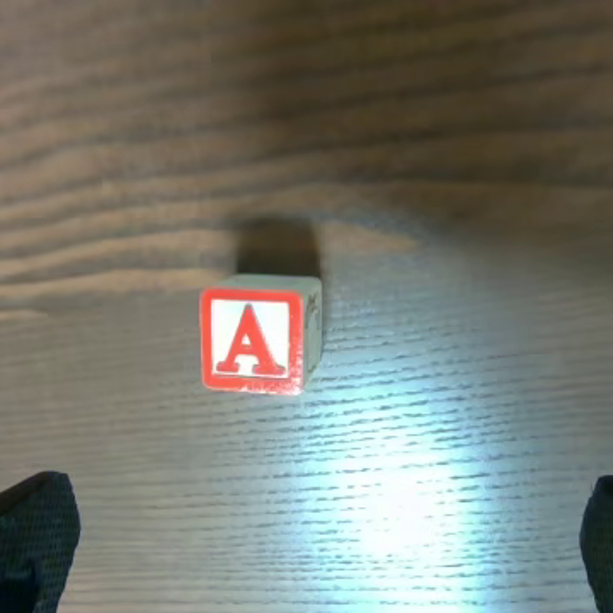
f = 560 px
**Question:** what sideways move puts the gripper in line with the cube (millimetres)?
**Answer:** Left: 17 mm.

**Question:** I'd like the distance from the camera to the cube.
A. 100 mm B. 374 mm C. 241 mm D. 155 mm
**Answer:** D. 155 mm

